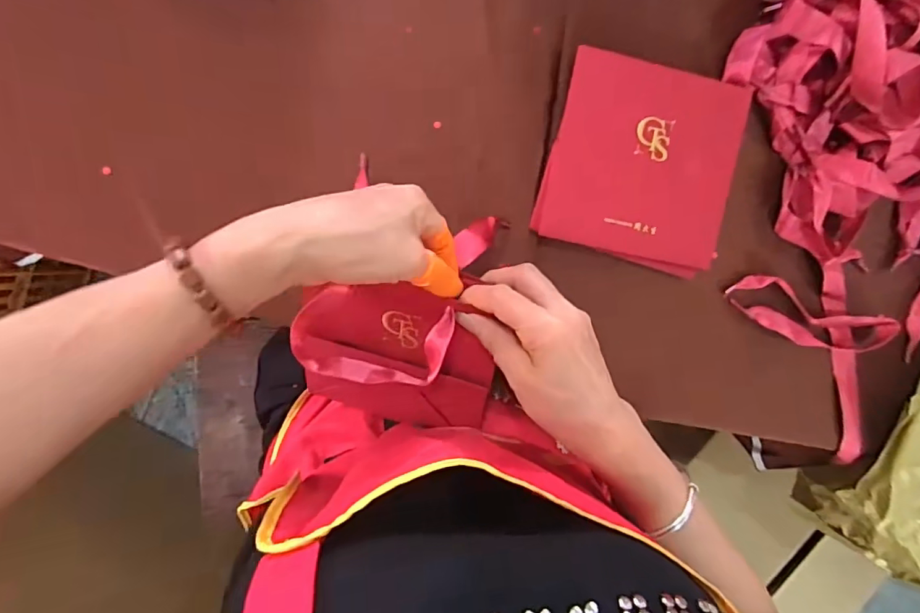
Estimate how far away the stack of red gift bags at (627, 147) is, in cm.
37.4
